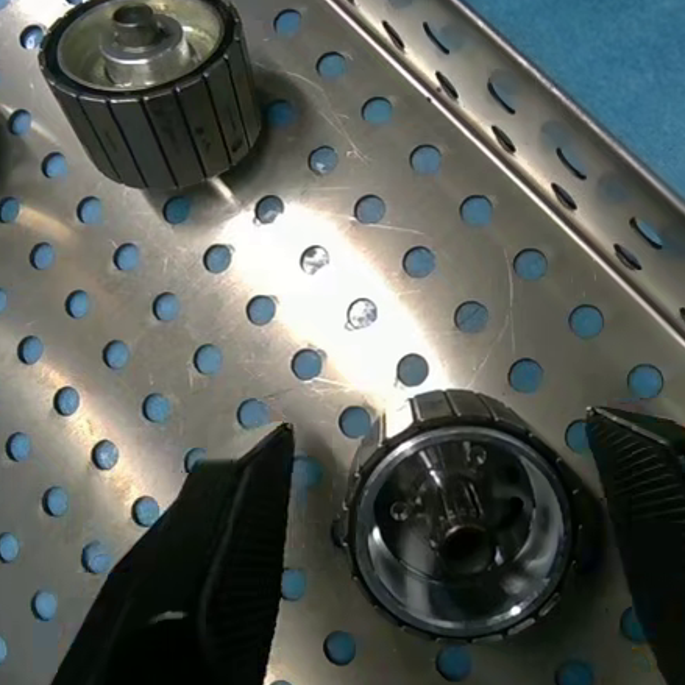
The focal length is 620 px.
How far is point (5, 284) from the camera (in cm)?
14.3
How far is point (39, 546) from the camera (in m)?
0.131
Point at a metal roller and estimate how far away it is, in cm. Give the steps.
Location: (144, 66)
Edge pixels: (68, 120), (245, 50)
Apparent span = √((245 − 68)² + (120 − 50)²) = 190 px
Physical span ≈ 3.8 cm
Distance from the camera = focal length × physical span ÷ apparent span = 620 × 3.8 ÷ 190 = 12.4 cm
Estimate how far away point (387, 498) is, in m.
0.099
